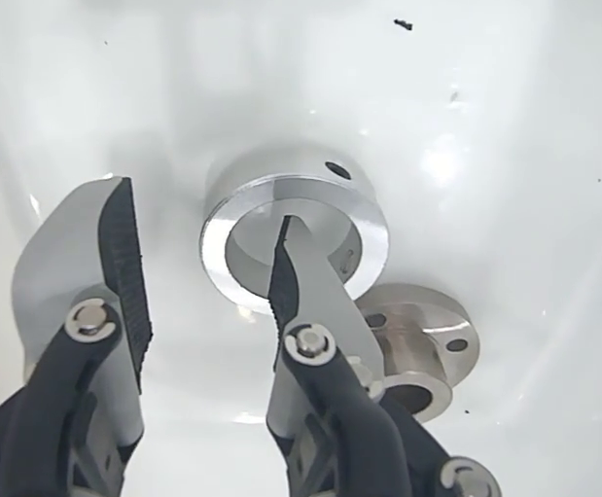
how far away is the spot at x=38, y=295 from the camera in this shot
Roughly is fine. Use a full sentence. In camera coordinates, the spot at x=38, y=295 has a depth of 8 centimetres.
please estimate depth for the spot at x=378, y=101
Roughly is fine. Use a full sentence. The spot at x=378, y=101 lies at roughly 12 centimetres from the camera.
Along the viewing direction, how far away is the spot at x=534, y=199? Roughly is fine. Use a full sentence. From the viewpoint of this photo, the spot at x=534, y=199 is 14 centimetres away.
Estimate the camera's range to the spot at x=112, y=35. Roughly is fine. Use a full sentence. From where the picture was taken, the spot at x=112, y=35 is about 10 centimetres away.
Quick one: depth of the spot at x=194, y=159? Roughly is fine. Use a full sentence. The spot at x=194, y=159 appears at a camera distance of 12 centimetres.
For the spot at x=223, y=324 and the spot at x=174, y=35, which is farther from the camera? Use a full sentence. Depth comparison of the spot at x=223, y=324 and the spot at x=174, y=35: the farther is the spot at x=223, y=324.
